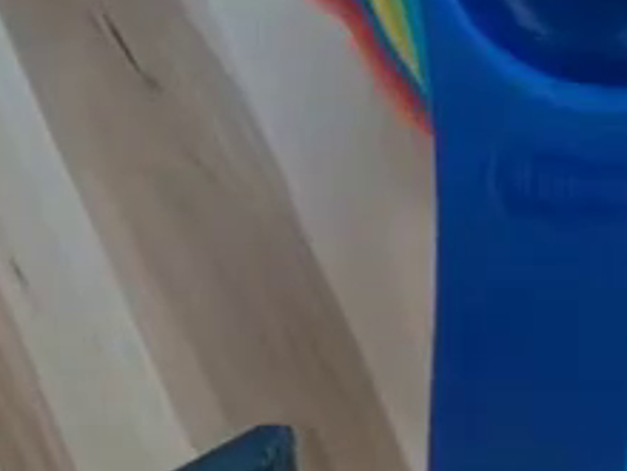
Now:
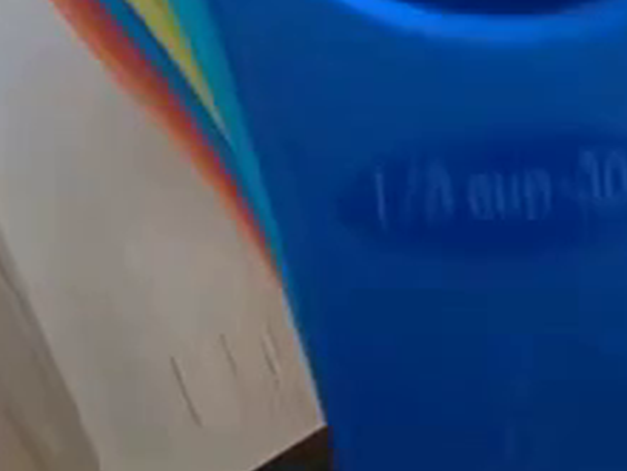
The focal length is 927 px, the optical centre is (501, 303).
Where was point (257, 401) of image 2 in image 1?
hidden
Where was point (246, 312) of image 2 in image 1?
hidden
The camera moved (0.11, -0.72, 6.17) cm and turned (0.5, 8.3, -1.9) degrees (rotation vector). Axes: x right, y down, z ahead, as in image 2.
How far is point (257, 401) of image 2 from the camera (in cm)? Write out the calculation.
Match in image 1: hidden, so can't triangulate
Depth by eye ≈ 14.1 cm
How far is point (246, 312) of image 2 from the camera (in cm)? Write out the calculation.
Match in image 1: hidden, so can't triangulate
Depth by eye ≈ 14.0 cm
